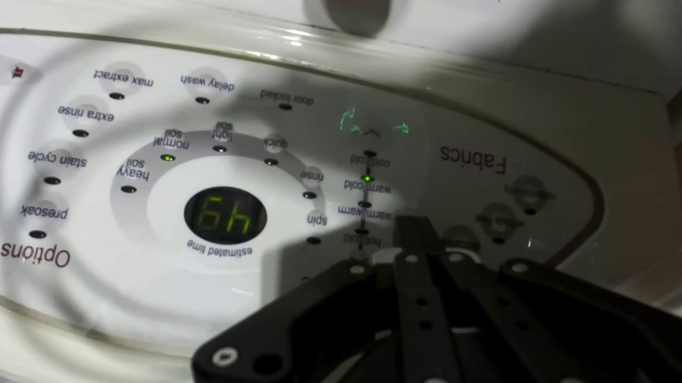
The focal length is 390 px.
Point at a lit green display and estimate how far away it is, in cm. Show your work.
Position in the image: (225, 215)
Edges: (184, 215), (266, 215)
Size in the image = 266 - 184 = 82 px
True size ≈ 3.4 cm
Depth = focal length * true size / size in the image = 390 * 3.4 / 82 = 16.2 cm
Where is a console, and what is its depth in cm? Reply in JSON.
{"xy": [229, 298], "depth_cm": 15.8}
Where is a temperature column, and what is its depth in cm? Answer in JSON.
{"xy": [365, 204], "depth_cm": 17.6}
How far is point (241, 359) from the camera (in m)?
0.085
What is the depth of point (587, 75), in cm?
21.6
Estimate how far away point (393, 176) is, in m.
0.181
